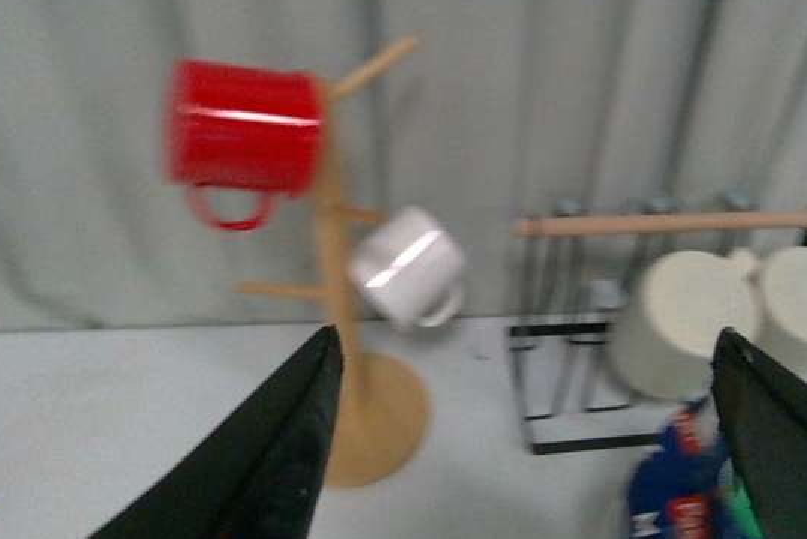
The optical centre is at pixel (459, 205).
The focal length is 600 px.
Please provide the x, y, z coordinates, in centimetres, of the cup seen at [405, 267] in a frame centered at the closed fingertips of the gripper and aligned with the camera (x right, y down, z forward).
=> [-4.6, 2.1, 31.0]
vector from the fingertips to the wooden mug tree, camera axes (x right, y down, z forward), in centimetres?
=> [-6.9, 14.2, 38.5]
